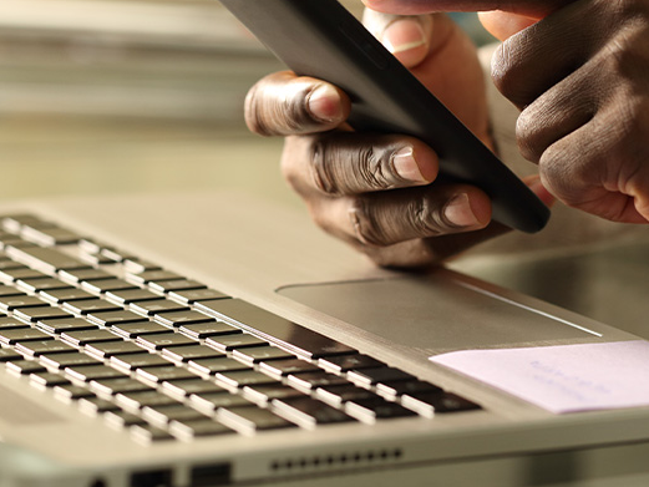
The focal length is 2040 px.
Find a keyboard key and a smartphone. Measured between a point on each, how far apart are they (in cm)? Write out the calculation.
Keyboard key: at (277, 328), depth ≈ 57.1 cm
Smartphone: at (323, 41), depth ≈ 58.2 cm
Gap across the image ≈ 8.2 cm
Depth gap = 58.2 - 57.1 = 1.1 cm
Straight-line distance = √(gap across the image² + depth gap²) = √(8.2² + 1.1²) = 8.3 cm
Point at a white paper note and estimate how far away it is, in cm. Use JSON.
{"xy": [588, 375], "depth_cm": 54.1}
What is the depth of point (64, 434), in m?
0.472
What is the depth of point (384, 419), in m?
0.495
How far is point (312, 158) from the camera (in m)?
0.697
